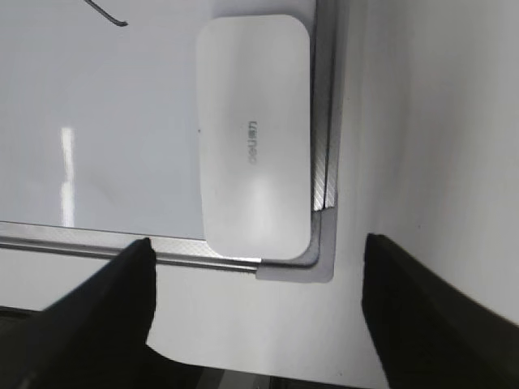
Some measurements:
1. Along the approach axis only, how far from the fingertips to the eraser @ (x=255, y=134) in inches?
The eraser @ (x=255, y=134): 5.7 in.
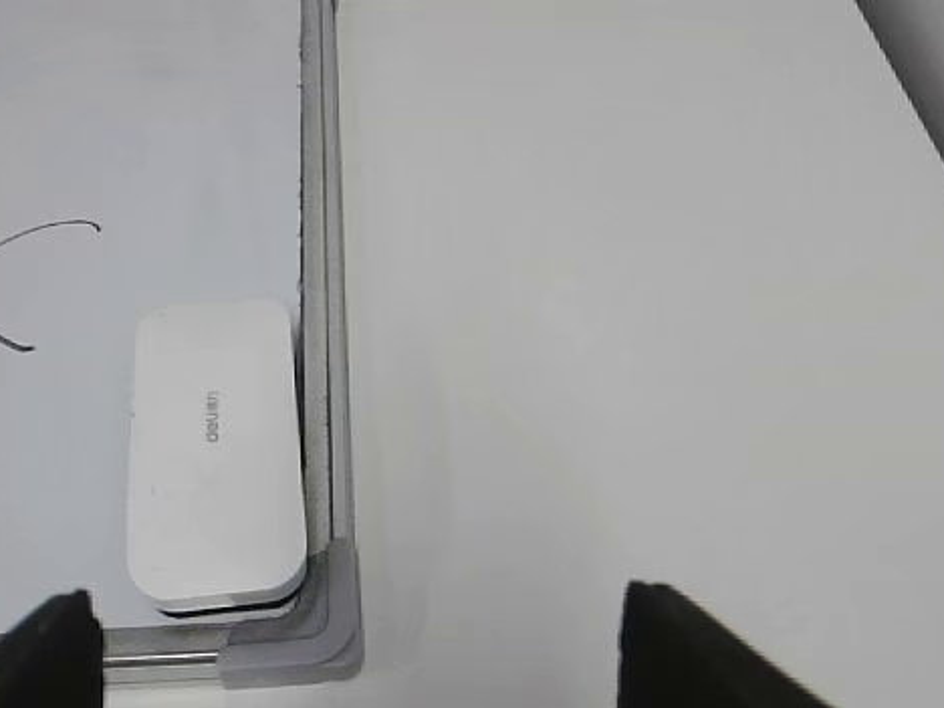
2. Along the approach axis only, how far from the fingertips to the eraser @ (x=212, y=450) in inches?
The eraser @ (x=212, y=450): 9.0 in.
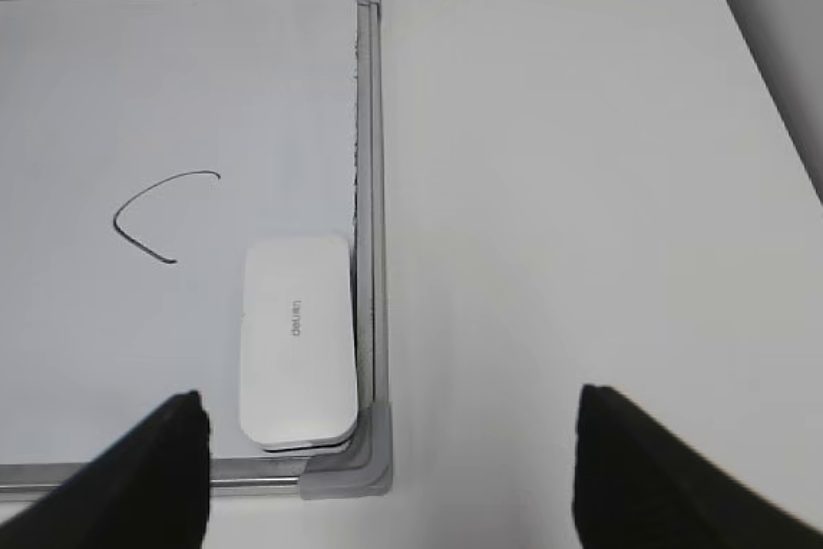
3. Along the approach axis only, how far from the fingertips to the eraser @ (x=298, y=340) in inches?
The eraser @ (x=298, y=340): 9.4 in.
